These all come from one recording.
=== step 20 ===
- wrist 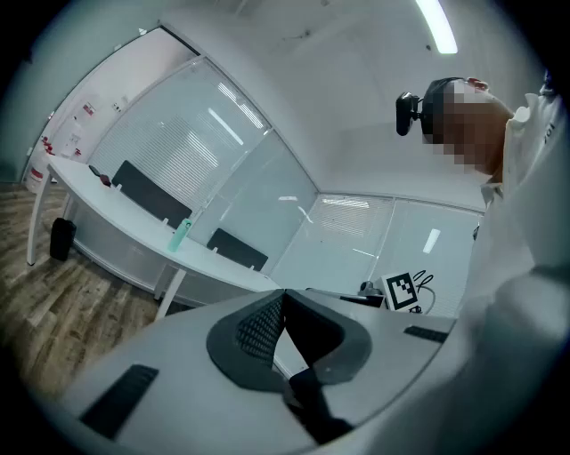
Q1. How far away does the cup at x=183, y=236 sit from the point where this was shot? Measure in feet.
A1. 2.4 feet

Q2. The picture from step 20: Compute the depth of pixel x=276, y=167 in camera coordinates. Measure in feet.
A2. 5.5 feet

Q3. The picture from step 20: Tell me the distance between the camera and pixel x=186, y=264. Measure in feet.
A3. 2.3 feet

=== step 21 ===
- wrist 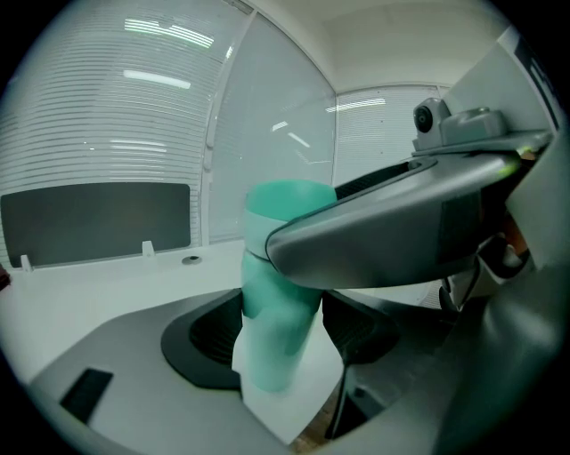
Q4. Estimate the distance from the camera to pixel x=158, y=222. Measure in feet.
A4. 1.2 feet

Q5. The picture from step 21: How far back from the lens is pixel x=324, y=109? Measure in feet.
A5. 3.5 feet

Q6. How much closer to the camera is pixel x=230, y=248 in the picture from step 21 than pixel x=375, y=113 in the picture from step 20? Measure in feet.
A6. 3.6 feet

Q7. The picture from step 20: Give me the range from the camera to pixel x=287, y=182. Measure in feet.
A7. 6.0 feet

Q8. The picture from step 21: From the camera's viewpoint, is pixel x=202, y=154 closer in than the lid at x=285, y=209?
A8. Nope

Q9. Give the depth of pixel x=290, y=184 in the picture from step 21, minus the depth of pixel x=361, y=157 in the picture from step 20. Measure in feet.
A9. -6.7 feet

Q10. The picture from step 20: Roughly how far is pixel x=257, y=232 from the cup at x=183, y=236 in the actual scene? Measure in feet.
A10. 3.3 feet

